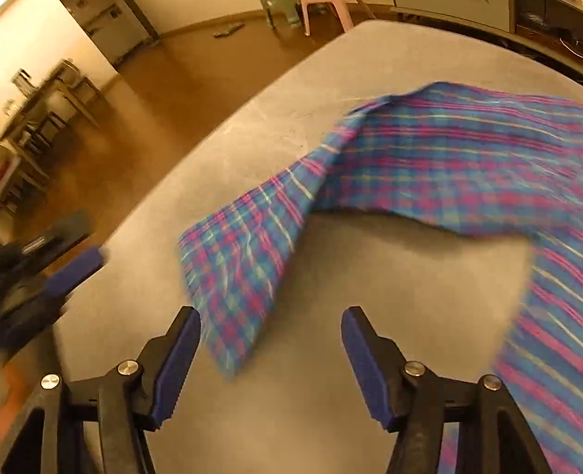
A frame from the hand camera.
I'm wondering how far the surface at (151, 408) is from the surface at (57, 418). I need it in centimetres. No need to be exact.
Estimated: 3 centimetres.
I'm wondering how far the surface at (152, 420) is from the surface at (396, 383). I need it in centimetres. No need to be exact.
Estimated: 7 centimetres.
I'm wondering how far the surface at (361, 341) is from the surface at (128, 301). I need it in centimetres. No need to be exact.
Estimated: 26 centimetres.
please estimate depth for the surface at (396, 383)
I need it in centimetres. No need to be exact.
7 centimetres.
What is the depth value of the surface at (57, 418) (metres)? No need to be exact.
Maybe 0.04 metres.
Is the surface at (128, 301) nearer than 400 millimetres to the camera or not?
yes
